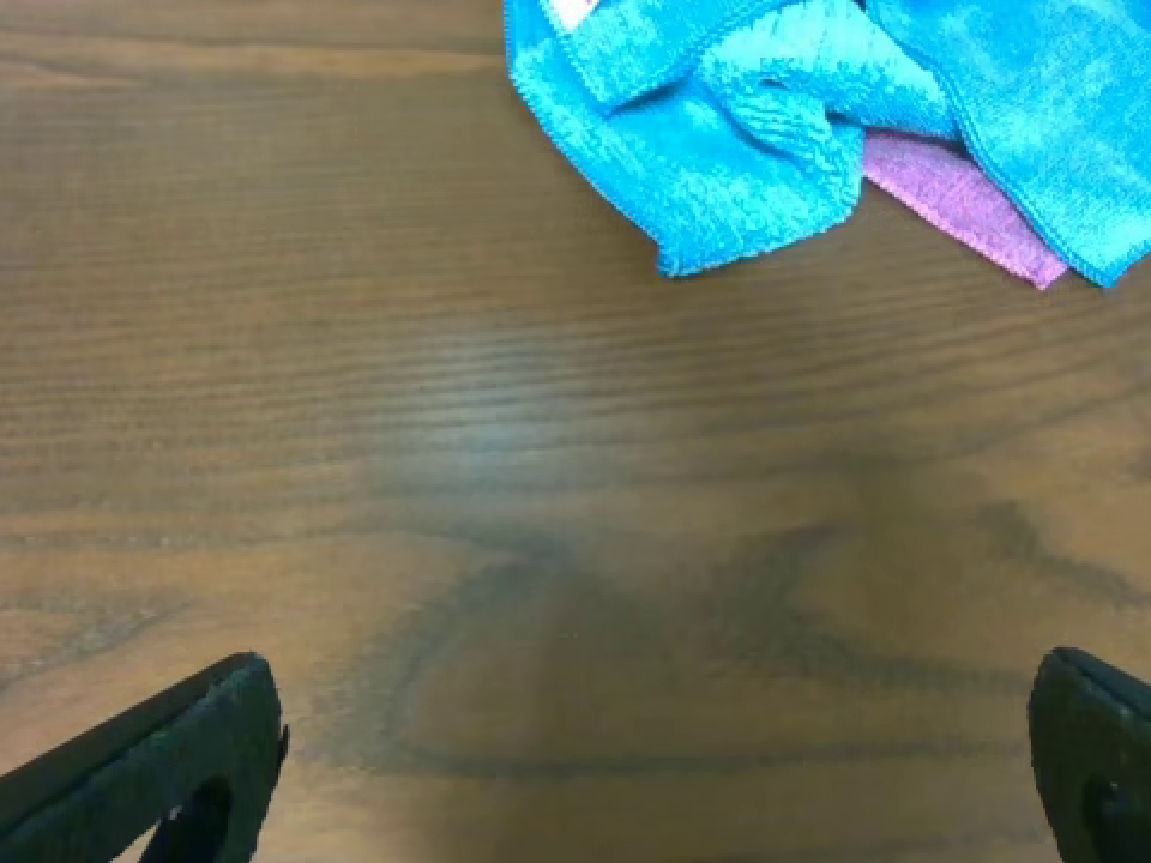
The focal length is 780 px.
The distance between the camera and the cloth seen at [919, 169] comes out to 27.2 centimetres.
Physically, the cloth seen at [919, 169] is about 8.2 centimetres in length.
